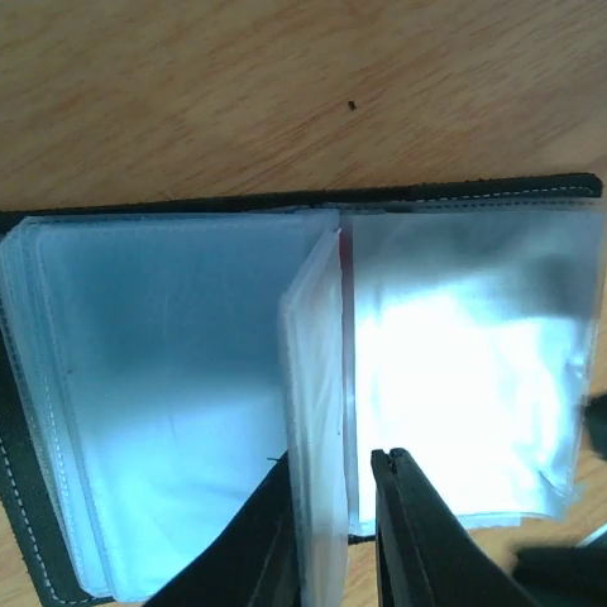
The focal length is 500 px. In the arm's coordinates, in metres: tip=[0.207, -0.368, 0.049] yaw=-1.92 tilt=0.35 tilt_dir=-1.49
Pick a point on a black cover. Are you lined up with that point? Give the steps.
Black cover: pixel (0, 454)
Where the gripper would land: (320, 421)
Gap right in the image ~ -0.071 m
Gap up in the image ~ -0.008 m
Image right, in the arm's axes = (cos(yaw), sin(yaw)) = (cos(-1.92), sin(-1.92)) = (-0.342, -0.940)
Image up, in the arm's axes = (-sin(yaw), cos(yaw)) = (0.940, -0.342)
Move = gap right * image right + gap up * image up = -0.071 * (-0.342, -0.940) + (-0.008) * (0.940, -0.342) = (0.017, 0.069) m
Target = tip + move = (0.207, -0.368) + (0.017, 0.069) = (0.224, -0.299) m
Length of the move = sqrt(0.017**2 + 0.069**2) = 0.071 m
Lined up (within 0.02 m)? 0.071 >= 0.02, so no
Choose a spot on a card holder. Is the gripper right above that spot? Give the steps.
Card holder: pixel (113, 309)
Where the gripper would land: (320, 421)
Gap right in the image ~ -0.041 m
Gap up in the image ~ 0.029 m
Image right, in the arm's axes = (cos(yaw), sin(yaw)) = (cos(-1.92), sin(-1.92)) = (-0.342, -0.940)
Image up, in the arm's axes = (-sin(yaw), cos(yaw)) = (0.940, -0.342)
Move = gap right * image right + gap up * image up = -0.041 * (-0.342, -0.940) + 0.029 * (0.940, -0.342) = (0.041, 0.029) m
Target = tip + move = (0.207, -0.368) + (0.041, 0.029) = (0.248, -0.339) m
Length of the move = sqrt(0.041**2 + 0.029**2) = 0.050 m
Lined up (within 0.02 m)? 0.050 >= 0.02, so no
